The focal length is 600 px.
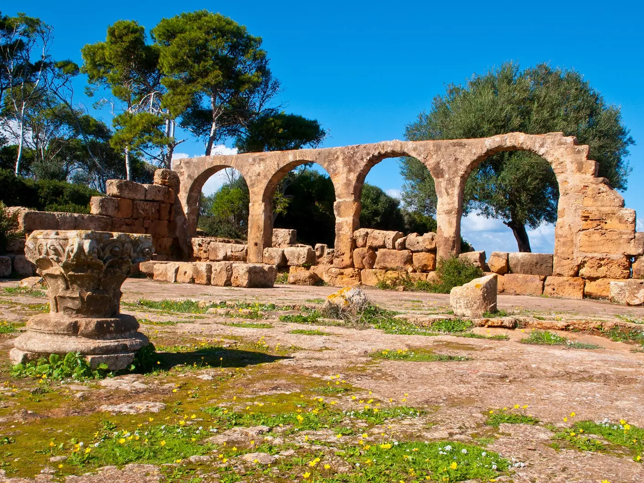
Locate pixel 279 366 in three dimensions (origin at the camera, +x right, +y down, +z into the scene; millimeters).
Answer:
(-331, 988, 4707)

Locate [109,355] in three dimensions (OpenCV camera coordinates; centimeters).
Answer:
(-156, 84, 440)

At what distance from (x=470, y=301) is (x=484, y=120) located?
45.0ft

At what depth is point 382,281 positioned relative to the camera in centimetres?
1456

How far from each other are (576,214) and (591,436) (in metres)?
10.8

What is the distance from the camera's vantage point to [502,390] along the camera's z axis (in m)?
4.12

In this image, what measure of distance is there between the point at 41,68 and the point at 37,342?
29.8 metres

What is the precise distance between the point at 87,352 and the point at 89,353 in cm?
2

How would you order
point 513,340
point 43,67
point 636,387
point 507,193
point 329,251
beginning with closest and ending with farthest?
point 636,387
point 513,340
point 329,251
point 507,193
point 43,67

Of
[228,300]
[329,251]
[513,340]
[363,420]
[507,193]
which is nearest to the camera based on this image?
[363,420]

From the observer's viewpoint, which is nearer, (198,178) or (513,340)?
(513,340)

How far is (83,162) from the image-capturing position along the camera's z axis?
1411 inches

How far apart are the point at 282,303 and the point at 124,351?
15.9ft

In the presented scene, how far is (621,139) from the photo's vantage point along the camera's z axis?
21.0 meters

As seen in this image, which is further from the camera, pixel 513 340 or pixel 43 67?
pixel 43 67

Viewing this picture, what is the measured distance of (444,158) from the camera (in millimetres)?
14476

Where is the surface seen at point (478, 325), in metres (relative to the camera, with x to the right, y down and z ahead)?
(1.93, 1.03, 7.33)

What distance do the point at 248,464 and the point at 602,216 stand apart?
1198cm

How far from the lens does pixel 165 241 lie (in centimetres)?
1802

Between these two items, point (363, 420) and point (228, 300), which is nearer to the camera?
point (363, 420)

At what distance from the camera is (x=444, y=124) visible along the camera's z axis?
2209 centimetres

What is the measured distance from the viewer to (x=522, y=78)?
2114cm

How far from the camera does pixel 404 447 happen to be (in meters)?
2.90
